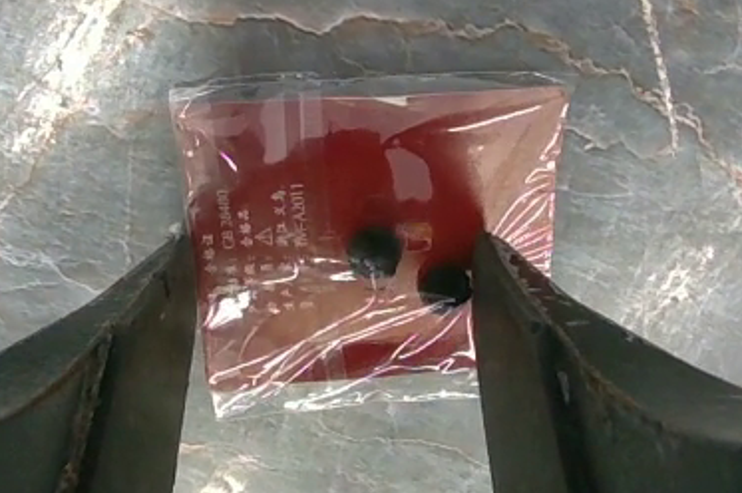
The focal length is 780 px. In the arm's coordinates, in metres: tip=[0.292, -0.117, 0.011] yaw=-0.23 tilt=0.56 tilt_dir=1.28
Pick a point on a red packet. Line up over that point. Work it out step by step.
Red packet: pixel (343, 197)
Where the gripper would land: (332, 262)
Gap right in the image ≈ 0.002 m
Gap up in the image ≈ 0.014 m
Image right, in the arm's axes = (cos(yaw), sin(yaw)) = (cos(-0.23), sin(-0.23)) = (0.974, -0.228)
Image up, in the arm's axes = (-sin(yaw), cos(yaw)) = (0.228, 0.974)
Move = gap right × image right + gap up × image up = 0.002 × (0.974, -0.228) + 0.014 × (0.228, 0.974) = (0.005, 0.013) m
Goal = tip + move = (0.292, -0.117) + (0.005, 0.013) = (0.297, -0.104) m
Length of the move = √(0.005² + 0.013²) = 0.014 m
Lined up before moving (within 0.02 m)? 0.014 < 0.02, so yes
